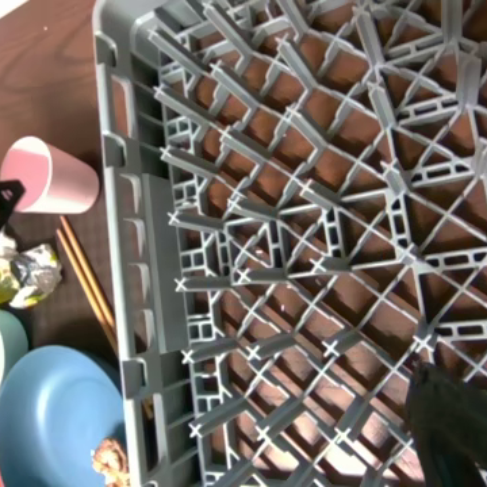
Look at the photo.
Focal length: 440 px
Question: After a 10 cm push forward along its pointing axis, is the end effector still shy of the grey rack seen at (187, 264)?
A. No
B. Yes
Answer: B

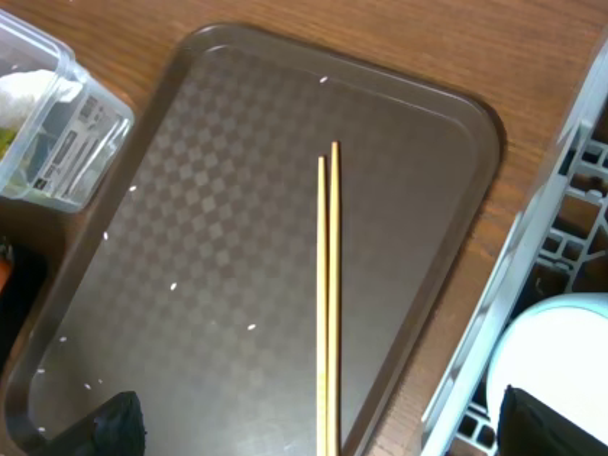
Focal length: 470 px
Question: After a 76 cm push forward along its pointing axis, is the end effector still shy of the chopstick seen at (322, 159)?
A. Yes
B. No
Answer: B

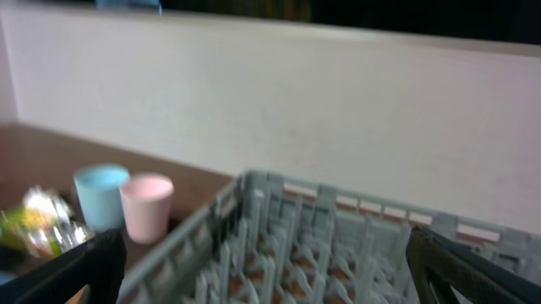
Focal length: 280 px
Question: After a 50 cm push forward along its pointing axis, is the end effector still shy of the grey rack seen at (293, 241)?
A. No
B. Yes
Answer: A

